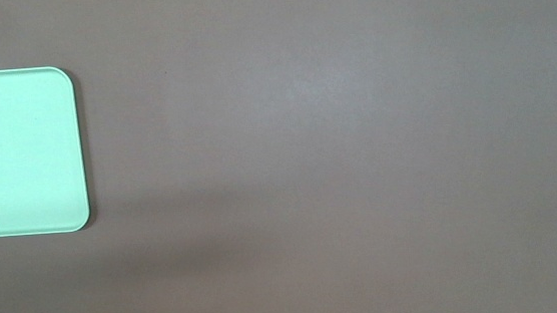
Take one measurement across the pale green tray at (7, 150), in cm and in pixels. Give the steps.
True span ≈ 26.9 cm
Edges: (0, 70), (11, 235)
Span in pixels = √((11 − 0)² + (235 − 70)²) = 165 px
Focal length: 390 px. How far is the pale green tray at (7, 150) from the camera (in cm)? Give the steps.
Distance = focal length × true span ÷ span in pixels = 390 × 26.9 ÷ 165 = 63.6 cm
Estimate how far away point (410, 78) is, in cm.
61.8
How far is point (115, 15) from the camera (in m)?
0.60
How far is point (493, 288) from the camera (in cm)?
67.3
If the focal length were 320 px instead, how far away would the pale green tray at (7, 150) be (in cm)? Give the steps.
Distance = focal length × true span ÷ span in pixels = 320 × 26.9 ÷ 165 = 52.2 cm
